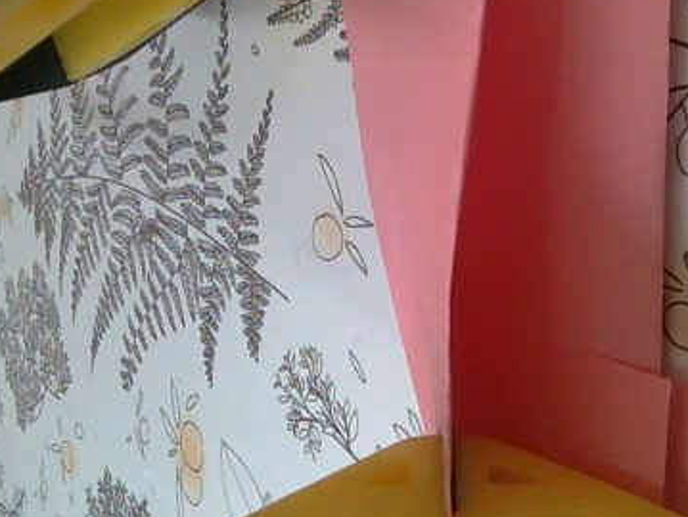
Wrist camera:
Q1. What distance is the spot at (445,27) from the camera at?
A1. Roughly 3.8 in from the viewpoint.

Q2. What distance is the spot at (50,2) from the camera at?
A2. Roughly 2.4 in from the viewpoint.

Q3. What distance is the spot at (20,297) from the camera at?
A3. Roughly 10.5 in from the viewpoint.

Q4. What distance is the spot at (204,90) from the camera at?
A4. Roughly 6.2 in from the viewpoint.

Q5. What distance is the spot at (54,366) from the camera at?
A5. Roughly 9.4 in from the viewpoint.

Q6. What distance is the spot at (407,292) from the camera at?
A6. Roughly 4.2 in from the viewpoint.

